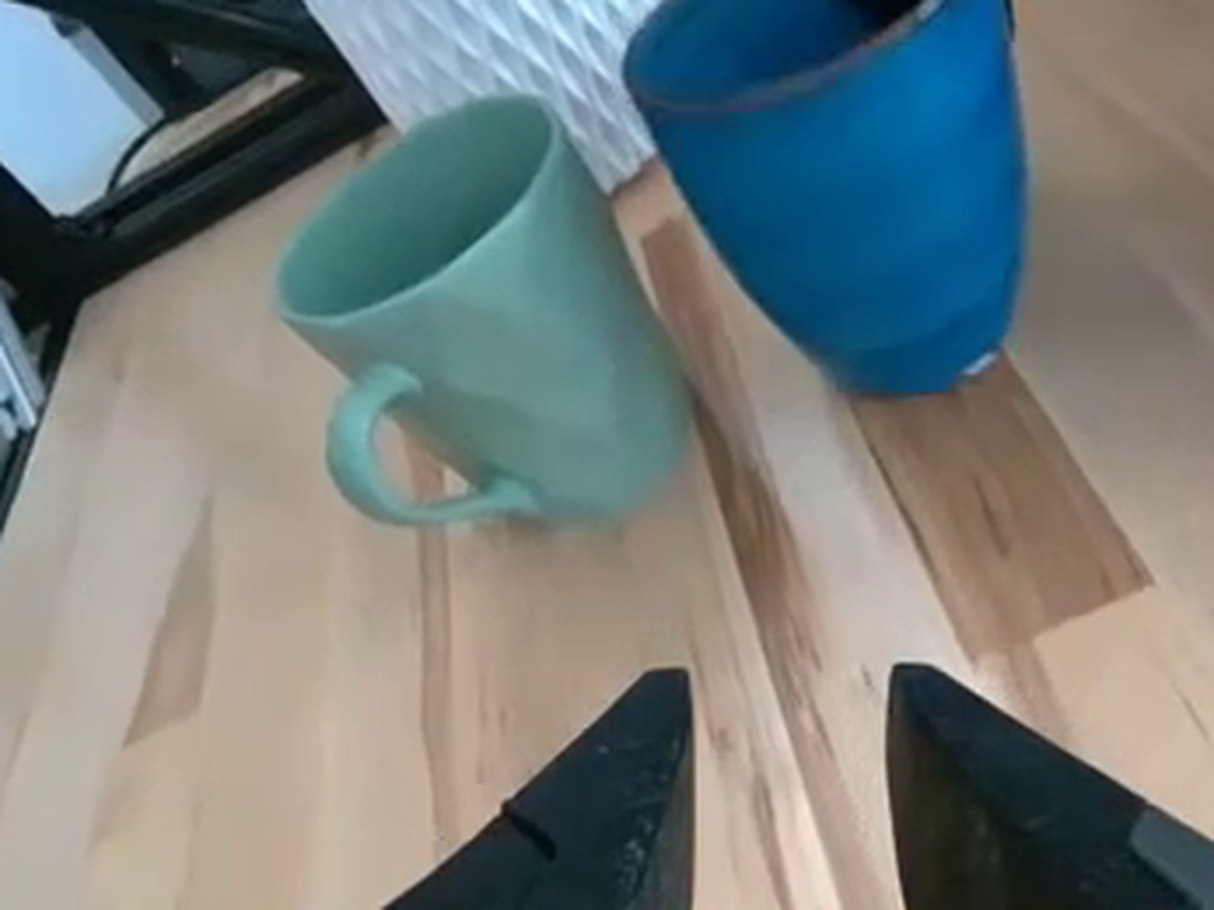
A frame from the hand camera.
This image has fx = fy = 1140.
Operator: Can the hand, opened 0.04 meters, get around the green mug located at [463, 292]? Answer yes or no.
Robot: no
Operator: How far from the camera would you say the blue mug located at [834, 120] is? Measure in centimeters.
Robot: 23.6 centimeters
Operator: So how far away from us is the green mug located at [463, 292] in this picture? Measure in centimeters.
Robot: 26.9 centimeters
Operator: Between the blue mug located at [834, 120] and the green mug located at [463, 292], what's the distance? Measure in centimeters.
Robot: 9.4 centimeters
